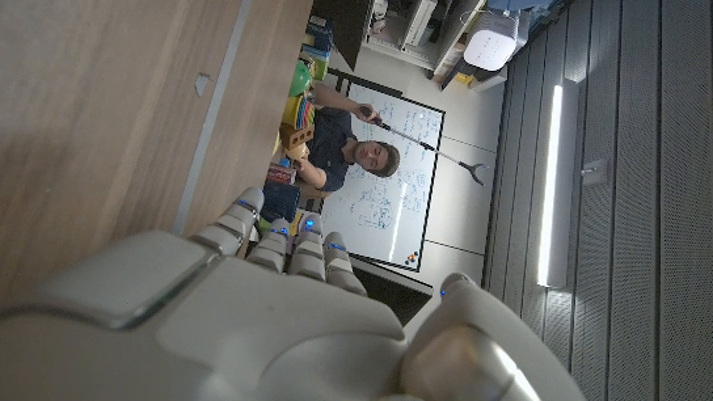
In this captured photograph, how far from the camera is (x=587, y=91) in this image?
174.4 centimetres

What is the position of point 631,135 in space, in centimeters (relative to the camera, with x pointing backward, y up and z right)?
(-141.9, 30.3, 139.2)

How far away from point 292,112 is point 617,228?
1620 millimetres

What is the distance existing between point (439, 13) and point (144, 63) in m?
2.380

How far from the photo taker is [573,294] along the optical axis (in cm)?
153.6

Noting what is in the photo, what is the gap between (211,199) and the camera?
0.297m

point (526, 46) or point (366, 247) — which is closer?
point (366, 247)

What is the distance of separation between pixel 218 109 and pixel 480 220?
2509 millimetres

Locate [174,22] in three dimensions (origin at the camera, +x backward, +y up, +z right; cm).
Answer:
(-18.0, 9.8, -10.8)

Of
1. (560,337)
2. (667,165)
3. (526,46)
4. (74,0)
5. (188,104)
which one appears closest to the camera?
(74,0)

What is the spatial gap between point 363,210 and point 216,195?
1.767m

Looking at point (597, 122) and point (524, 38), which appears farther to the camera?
point (524, 38)

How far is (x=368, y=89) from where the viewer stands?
2.223m

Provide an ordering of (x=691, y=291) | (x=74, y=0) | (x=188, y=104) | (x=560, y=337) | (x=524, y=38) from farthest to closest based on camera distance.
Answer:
(x=524, y=38), (x=560, y=337), (x=691, y=291), (x=188, y=104), (x=74, y=0)

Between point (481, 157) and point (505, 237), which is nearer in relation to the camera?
point (505, 237)

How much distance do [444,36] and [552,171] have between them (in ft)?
4.170

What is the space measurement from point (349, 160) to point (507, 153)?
58.88 inches

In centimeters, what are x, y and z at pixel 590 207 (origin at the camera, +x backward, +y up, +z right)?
(-154.8, -3.7, 129.3)

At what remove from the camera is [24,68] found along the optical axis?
10.6cm

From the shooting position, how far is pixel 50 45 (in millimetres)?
113

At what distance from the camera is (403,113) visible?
2236mm

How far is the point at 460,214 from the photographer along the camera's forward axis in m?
2.444

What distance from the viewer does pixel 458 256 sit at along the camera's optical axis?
2.389 metres
